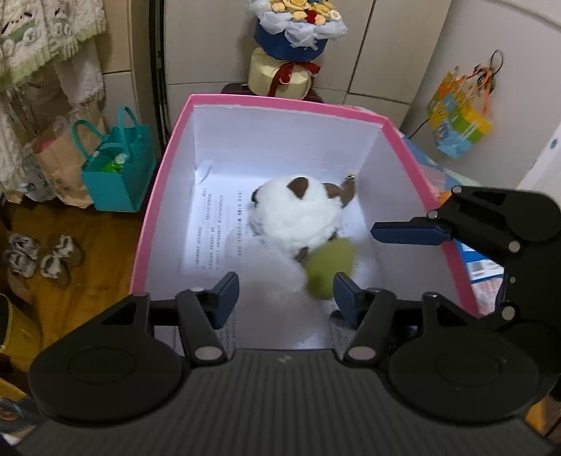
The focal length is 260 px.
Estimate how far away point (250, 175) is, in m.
0.297
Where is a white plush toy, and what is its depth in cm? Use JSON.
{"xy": [294, 214], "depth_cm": 21.2}
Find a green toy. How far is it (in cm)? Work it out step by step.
Position in the image: (329, 266)
Opposite edges: (307, 291), (351, 241)
Size in pixels = √((351 - 307)² + (291 - 241)²) = 67 px
True size ≈ 5.5 cm
Depth = focal length × true size / size in pixels = 260 × 5.5 / 67 = 21.3 cm
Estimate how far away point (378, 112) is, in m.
1.051
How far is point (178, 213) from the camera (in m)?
0.206
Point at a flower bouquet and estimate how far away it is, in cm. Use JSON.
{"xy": [298, 21], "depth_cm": 49.3}
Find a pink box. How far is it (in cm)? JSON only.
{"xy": [154, 196], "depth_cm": 14.1}
